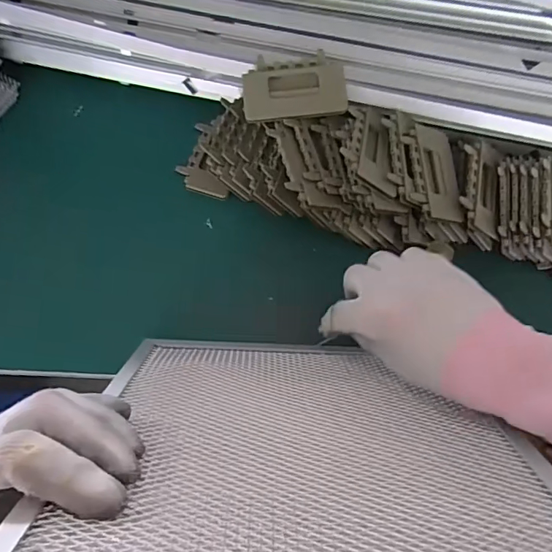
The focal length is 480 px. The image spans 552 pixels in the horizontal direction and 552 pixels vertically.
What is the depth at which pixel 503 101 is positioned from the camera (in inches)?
17.05

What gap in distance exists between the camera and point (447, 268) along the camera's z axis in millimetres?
328

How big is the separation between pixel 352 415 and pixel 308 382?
0.162 feet

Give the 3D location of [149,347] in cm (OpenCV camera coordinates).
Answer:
(-10.3, 5.8, 38.6)

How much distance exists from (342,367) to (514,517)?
16.1cm

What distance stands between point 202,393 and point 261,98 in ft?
0.80

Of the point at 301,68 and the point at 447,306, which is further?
the point at 301,68

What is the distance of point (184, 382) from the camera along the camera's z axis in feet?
1.11

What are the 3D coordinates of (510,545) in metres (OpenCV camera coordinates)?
(0.102, 0.118, 0.208)

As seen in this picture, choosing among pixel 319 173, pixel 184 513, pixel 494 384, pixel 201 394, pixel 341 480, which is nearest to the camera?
pixel 184 513

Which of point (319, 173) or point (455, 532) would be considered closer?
point (455, 532)

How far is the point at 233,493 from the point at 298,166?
258 millimetres

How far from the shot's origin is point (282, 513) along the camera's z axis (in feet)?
0.71

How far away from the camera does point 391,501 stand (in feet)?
0.75

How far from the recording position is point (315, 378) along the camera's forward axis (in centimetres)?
35.8

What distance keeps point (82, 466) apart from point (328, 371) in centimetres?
20.5

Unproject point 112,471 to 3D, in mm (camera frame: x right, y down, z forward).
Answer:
(-74, 89, 216)

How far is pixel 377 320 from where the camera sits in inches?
12.32

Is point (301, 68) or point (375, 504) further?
point (301, 68)

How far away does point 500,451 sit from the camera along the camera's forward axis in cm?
27.8

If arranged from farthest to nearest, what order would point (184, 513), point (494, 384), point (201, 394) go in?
point (201, 394) > point (494, 384) > point (184, 513)

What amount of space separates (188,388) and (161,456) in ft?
0.27

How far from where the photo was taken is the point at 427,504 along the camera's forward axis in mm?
230
